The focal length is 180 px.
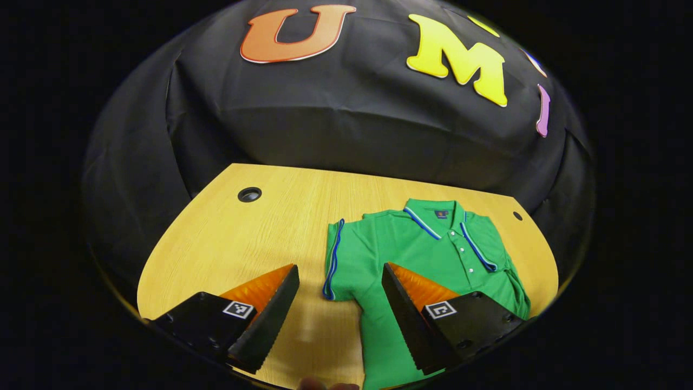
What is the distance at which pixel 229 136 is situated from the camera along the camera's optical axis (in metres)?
0.39

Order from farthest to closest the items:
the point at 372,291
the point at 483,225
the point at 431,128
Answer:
the point at 431,128 > the point at 483,225 > the point at 372,291

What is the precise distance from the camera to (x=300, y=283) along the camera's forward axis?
19.9 cm

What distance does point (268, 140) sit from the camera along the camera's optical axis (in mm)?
408

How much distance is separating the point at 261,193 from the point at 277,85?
11.87 inches

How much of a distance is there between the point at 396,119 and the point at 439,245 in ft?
1.09

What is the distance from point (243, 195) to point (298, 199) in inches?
5.08

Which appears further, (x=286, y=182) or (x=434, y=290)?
(x=286, y=182)

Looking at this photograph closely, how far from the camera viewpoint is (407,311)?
0.252ft

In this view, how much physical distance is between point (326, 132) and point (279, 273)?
1.230 ft

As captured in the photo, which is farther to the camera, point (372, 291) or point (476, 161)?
point (476, 161)

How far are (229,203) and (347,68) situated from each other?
433mm

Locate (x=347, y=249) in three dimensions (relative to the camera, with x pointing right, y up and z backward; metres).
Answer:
(0.004, -0.091, -0.257)

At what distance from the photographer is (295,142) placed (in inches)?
16.37

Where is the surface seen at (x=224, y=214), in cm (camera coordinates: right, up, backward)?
(-23.5, -3.8, -27.8)

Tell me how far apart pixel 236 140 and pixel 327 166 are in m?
0.29

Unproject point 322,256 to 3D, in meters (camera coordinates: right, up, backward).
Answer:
(-0.032, -0.100, -0.243)

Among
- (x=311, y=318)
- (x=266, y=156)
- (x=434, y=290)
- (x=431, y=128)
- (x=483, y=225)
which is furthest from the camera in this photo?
(x=266, y=156)

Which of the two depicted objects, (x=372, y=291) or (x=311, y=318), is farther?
(x=372, y=291)

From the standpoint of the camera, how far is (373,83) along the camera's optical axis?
0.32 metres

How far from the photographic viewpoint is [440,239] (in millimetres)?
286

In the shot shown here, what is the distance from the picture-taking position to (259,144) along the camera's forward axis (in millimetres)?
415

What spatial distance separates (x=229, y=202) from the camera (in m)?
0.31
